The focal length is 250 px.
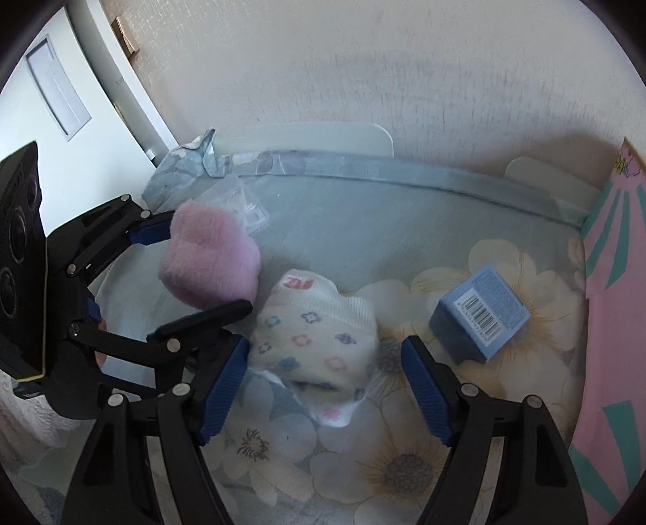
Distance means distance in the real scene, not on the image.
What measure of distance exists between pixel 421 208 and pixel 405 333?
10.0 cm

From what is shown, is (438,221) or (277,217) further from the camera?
(277,217)

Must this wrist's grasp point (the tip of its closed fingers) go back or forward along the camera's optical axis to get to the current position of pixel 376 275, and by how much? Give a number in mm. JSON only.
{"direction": "forward", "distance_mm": 22}

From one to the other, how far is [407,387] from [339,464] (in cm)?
5.2

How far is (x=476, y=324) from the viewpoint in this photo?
90 millimetres

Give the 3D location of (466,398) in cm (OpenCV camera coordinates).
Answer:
(4.7, 4.0, 6.2)

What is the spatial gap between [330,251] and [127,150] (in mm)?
320

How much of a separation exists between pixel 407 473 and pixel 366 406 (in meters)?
0.043

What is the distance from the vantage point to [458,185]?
169 mm

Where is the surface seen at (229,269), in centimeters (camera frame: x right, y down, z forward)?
(-5.1, -0.3, 12.9)

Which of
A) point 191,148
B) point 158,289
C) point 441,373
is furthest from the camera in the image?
point 191,148

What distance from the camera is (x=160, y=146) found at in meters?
0.258

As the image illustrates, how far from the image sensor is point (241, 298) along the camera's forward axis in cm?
13.4

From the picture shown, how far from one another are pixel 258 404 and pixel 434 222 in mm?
166

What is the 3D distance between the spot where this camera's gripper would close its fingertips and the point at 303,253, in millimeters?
71

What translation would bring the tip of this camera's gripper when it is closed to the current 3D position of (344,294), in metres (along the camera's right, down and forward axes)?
(0.012, -0.024, 0.020)

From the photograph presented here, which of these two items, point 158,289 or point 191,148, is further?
point 191,148

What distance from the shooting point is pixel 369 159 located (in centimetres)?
19.8

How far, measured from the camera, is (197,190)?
0.868 ft

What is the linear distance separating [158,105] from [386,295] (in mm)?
332

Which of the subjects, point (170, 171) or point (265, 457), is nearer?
point (265, 457)

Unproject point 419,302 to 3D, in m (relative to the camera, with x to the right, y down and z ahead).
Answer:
(0.056, 0.017, 0.134)

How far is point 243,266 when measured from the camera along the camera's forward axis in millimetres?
137

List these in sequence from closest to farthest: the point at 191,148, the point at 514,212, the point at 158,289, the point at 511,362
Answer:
1. the point at 511,362
2. the point at 514,212
3. the point at 158,289
4. the point at 191,148

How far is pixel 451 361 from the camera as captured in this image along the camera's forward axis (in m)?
0.111

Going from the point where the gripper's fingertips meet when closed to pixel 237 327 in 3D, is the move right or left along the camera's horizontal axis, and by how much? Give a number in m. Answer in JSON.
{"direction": "left", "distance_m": 0.056}

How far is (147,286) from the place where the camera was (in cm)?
20.0
